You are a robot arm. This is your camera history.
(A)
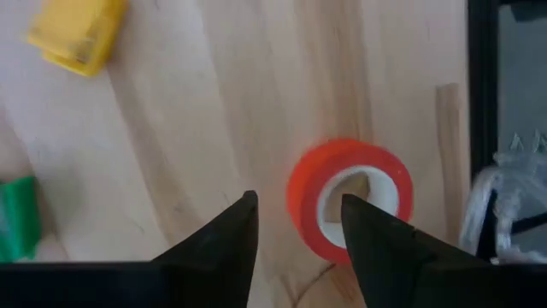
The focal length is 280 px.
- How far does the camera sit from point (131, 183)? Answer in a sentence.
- It's about 0.129 m away.
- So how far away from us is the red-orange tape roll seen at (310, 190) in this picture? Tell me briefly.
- Close to 0.121 m.
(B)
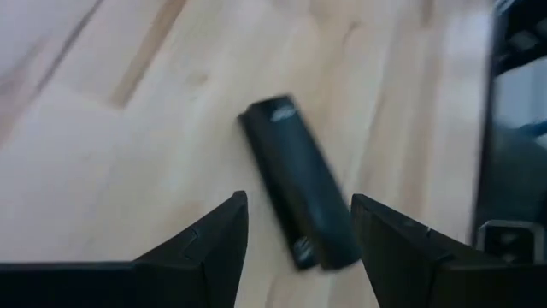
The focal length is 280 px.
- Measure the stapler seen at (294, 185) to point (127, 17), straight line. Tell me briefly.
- About 0.154 m.
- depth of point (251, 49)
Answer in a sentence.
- It's about 0.210 m away.
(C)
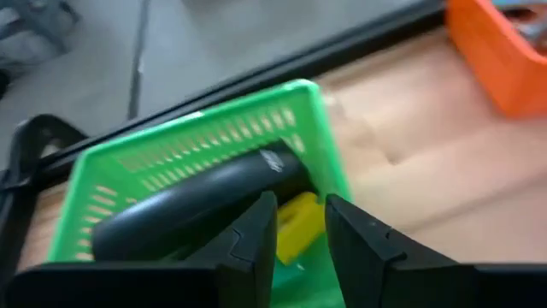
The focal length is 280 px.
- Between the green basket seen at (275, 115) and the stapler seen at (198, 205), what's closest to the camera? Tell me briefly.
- The stapler, I think.
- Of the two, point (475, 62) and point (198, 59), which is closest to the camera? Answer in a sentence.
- Pretty sure it's point (475, 62).
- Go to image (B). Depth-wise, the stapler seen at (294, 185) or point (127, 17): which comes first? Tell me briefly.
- The stapler seen at (294, 185), it seems.
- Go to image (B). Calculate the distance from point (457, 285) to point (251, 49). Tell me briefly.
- About 0.197 m apart.
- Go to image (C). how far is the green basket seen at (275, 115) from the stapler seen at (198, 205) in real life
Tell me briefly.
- ~0.065 m
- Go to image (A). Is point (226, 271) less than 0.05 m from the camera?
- no
